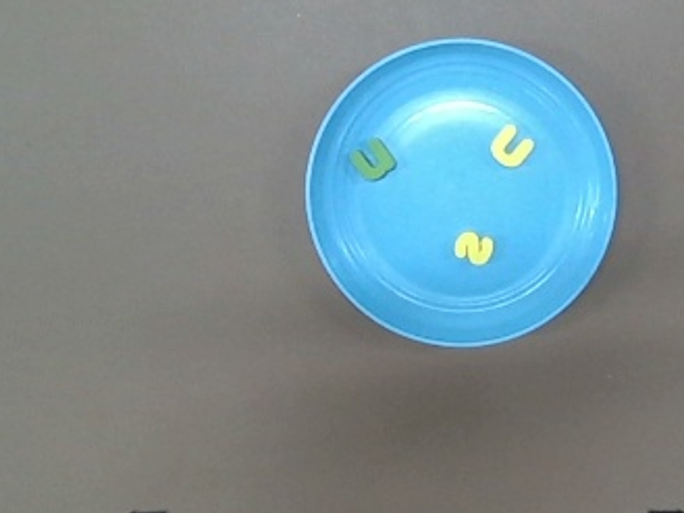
Q1. Distance of the blue plate at 416,258 from the lens? No need to be exact.
A1. Maybe 534 mm.

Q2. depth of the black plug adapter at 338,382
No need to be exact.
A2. This photo doesn't show any black plug adapter.

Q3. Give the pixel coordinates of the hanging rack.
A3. No hanging rack in view, so I can't say.

